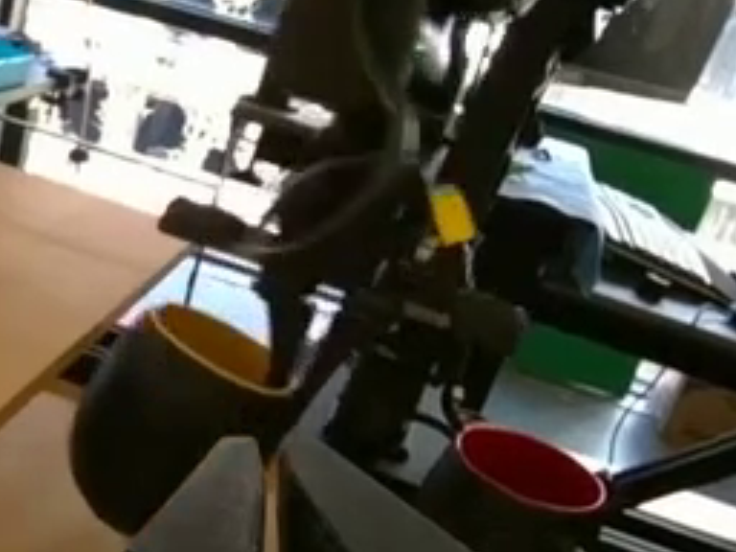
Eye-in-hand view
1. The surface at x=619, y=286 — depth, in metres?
I'd estimate 1.202 metres.
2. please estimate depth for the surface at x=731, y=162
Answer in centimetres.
It's about 348.6 centimetres away.
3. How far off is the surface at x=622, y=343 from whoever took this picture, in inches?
Maybe 45.6 inches.
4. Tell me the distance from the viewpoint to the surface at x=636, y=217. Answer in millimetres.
Depth: 1487 millimetres.
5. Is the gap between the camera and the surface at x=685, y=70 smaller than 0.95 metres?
no
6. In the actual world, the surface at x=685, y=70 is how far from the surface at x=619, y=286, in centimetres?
It's about 37.1 centimetres.
